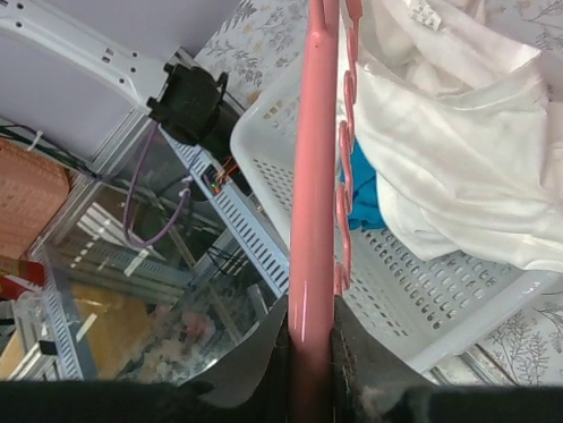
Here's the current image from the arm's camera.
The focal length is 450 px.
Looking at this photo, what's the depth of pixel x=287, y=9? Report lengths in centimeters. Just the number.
72.9
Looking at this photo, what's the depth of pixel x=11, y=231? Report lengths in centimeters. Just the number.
88.4
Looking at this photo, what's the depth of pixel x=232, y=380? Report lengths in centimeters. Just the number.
7.2
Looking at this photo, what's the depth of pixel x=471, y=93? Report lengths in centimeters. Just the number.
30.9
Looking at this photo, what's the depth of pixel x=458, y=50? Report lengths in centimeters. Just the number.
30.9
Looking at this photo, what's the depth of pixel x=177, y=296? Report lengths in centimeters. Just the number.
64.6
